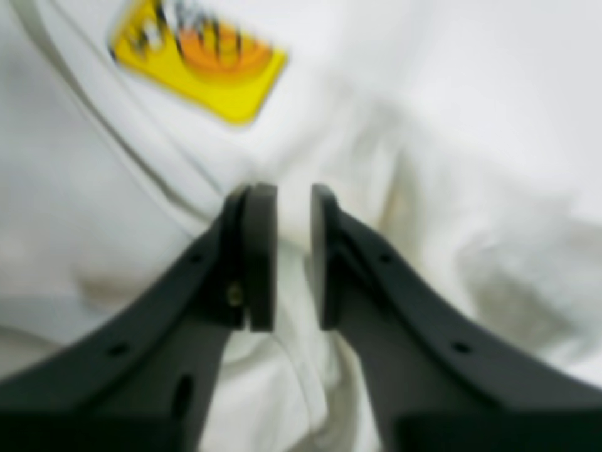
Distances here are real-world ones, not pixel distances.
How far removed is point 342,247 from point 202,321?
39 mm

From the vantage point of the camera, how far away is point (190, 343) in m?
0.07

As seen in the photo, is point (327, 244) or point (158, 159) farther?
point (158, 159)

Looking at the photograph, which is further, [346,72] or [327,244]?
[346,72]

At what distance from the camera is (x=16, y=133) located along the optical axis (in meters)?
0.16

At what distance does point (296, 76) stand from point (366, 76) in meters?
0.04

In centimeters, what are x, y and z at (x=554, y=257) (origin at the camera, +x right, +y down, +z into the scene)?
(14.2, 1.7, 19.6)

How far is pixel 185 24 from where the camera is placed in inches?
6.73

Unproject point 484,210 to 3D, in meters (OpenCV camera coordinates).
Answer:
(0.101, -0.008, 0.192)

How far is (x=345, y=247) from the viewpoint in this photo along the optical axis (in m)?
0.09

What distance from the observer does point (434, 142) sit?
0.620ft

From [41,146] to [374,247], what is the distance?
169mm

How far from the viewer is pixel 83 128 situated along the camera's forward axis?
0.17 m

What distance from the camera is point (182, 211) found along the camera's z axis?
0.560ft

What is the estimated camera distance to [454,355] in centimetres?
5.6

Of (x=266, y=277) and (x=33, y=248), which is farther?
(x=33, y=248)

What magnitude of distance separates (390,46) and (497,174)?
0.301 ft

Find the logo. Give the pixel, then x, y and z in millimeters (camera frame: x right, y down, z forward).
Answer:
(199, 60), at (-51, -83, 171)
